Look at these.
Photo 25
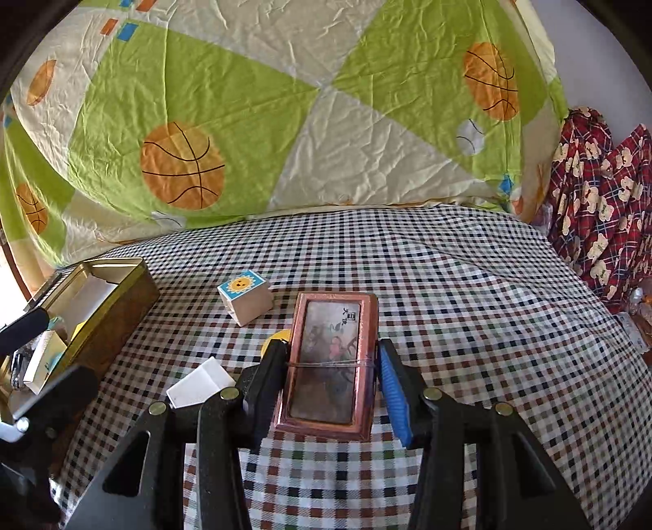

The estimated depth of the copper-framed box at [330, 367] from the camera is 10.7 cm.
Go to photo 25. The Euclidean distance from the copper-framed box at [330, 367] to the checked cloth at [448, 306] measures 15.9 cm.
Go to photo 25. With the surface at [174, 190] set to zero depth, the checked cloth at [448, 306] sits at -11.8 cm.
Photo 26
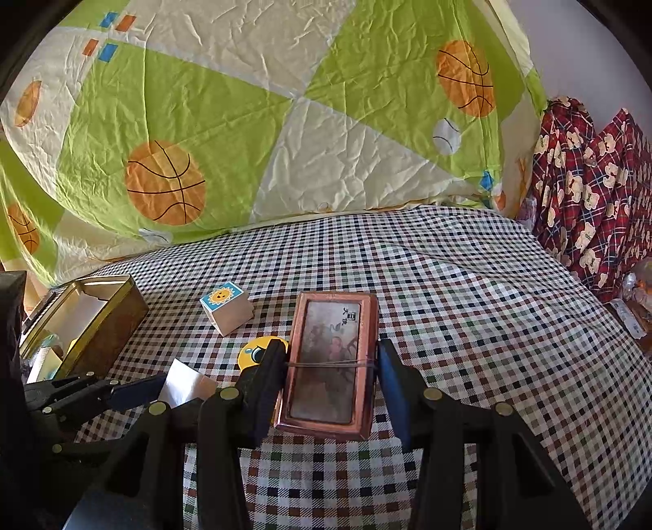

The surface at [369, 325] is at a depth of 11.6 cm.
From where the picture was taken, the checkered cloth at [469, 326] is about 19.6 cm away.
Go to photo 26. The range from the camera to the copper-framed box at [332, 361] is 10.9 cm.
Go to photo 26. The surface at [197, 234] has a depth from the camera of 39.9 cm.
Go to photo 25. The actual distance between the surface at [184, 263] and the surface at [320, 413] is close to 31.5 cm.
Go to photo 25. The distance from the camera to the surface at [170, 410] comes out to 6.4 cm.
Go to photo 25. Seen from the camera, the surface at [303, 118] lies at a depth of 30.7 cm.
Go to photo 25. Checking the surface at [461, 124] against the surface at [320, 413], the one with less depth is the surface at [320, 413].
